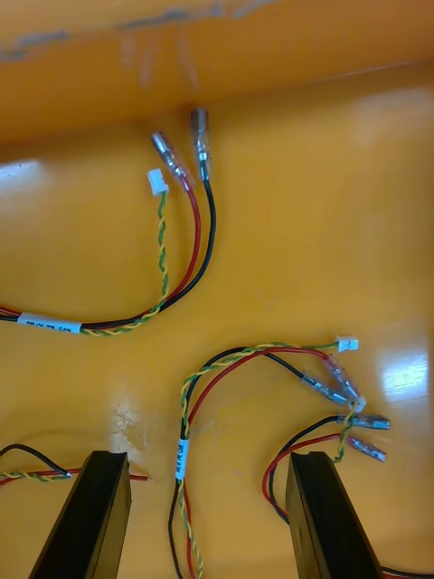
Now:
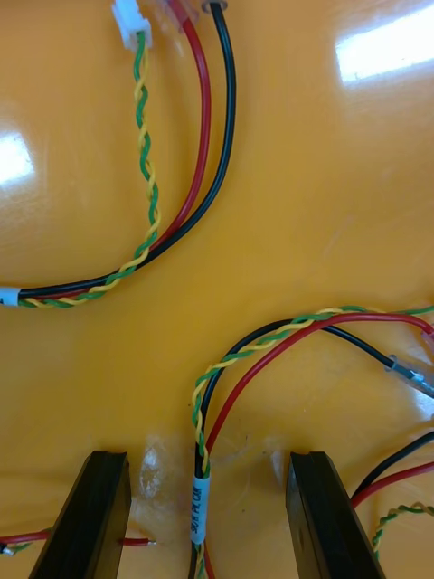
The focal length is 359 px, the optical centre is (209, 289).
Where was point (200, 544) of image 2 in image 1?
[181, 479]
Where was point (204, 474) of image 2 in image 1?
[186, 437]
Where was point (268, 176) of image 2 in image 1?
[233, 267]
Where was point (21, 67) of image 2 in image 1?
[90, 199]
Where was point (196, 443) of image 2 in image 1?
[182, 418]
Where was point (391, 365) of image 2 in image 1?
[302, 376]
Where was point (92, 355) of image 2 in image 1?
[120, 362]
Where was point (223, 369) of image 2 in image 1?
[200, 375]
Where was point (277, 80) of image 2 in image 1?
[240, 215]
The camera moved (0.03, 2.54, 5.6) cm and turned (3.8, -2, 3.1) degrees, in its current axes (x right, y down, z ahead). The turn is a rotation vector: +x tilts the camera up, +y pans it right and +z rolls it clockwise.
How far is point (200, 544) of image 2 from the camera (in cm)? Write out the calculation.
Same point in image 1: (181, 479)
Lens distortion: small
Without the rotation = (181, 479) rotated by (-3.8, 2, -3.1) degrees = (204, 511)
Parallax in y = 511 - 544 = -33 px
Pixels from centre = 511 - 289 = 222 px
Depth = (focal length * move down - pixels from centre * move ahead) / parallax = (359 * 2.54 - 222 * 5.6) / (-33) = (911.86 - 1243.2) / (-33) = -331.34 / (-33) = 10.0 cm
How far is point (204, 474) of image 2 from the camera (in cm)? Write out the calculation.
Same point in image 1: (186, 437)
Lens distortion: small
Without the rotation = (186, 437) rotated by (-3.8, 2, -3.1) degrees = (207, 466)
Parallax in y = 466 - 474 = -8 px, too small to triangulate
Estimated depth ≈ 9.7 cm
